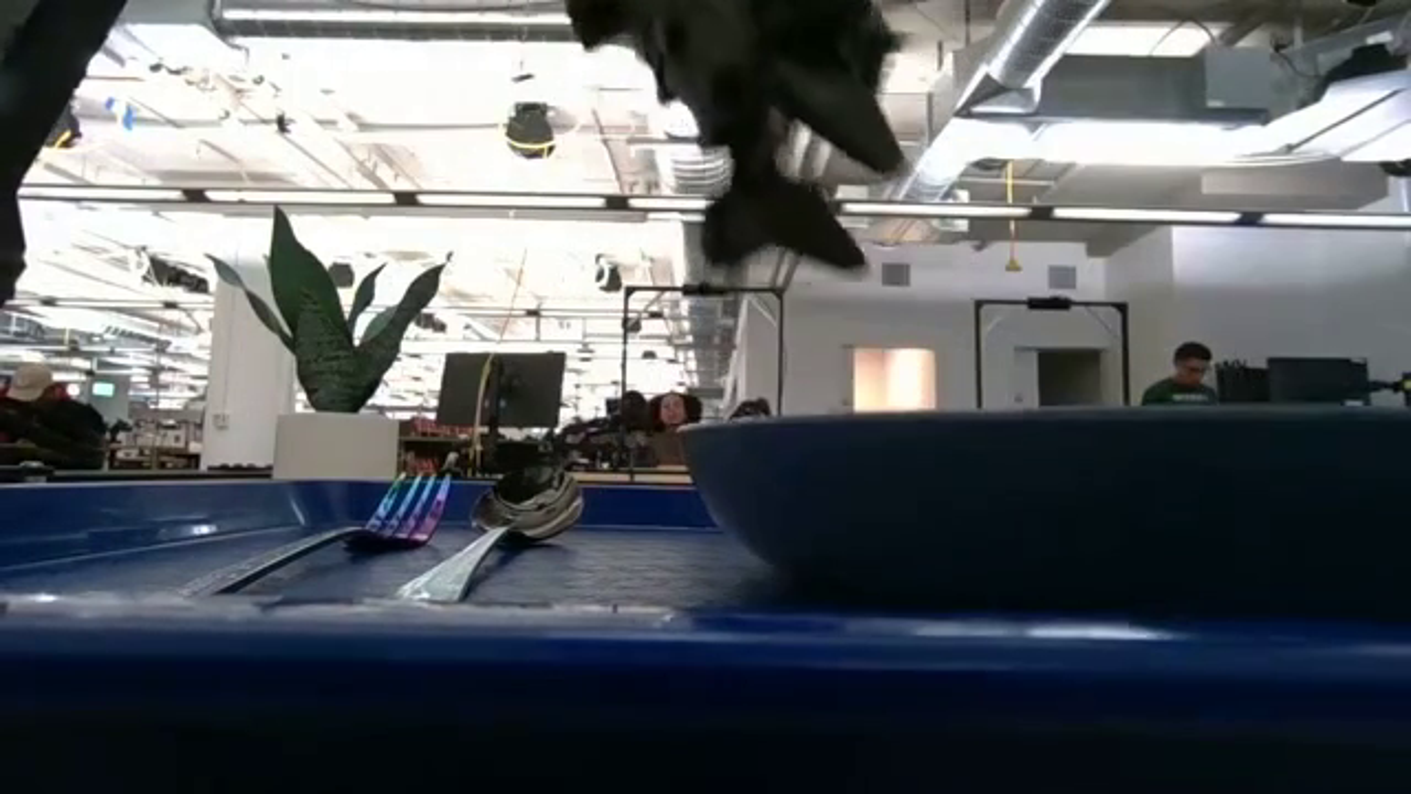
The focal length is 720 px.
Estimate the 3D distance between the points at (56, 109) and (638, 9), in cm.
33.0
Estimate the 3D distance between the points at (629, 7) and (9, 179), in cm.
35.1
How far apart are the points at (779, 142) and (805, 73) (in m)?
0.083
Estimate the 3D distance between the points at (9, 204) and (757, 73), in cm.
41.8
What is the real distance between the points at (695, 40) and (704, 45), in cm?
0.6
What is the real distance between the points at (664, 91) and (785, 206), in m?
0.089
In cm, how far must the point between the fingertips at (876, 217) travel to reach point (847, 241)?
3.0
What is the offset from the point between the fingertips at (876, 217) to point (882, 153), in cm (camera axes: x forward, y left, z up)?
-2.7, 0.4, 1.9
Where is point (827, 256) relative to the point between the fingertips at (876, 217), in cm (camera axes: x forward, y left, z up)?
2.8, 1.6, -1.2
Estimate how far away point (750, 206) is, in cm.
36.2
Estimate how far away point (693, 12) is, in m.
0.346
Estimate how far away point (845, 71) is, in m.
0.301
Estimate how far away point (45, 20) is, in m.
0.375
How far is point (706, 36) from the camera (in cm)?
33.9
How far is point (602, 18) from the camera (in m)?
0.399
